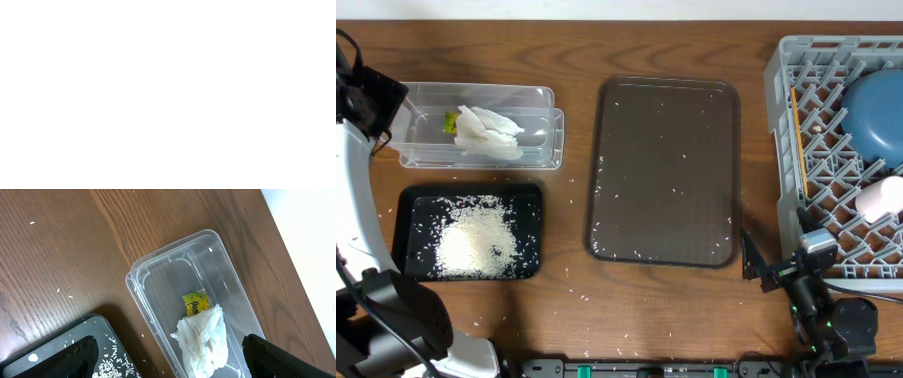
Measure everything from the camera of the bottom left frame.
> Edge to edge, how wide is the snack wrapper at (195,304)? No need to be exact. Answer in a sentence.
The span of the snack wrapper at (195,304) from edge to edge is 4cm.
